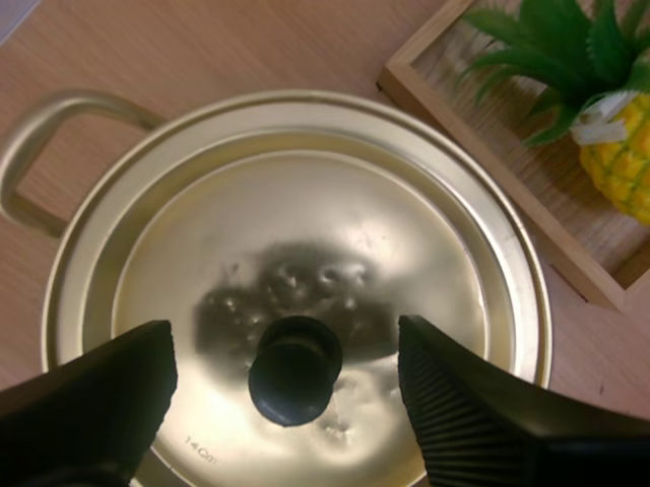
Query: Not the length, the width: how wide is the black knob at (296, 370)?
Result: 2.3 centimetres
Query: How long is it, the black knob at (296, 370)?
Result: 3.3 centimetres
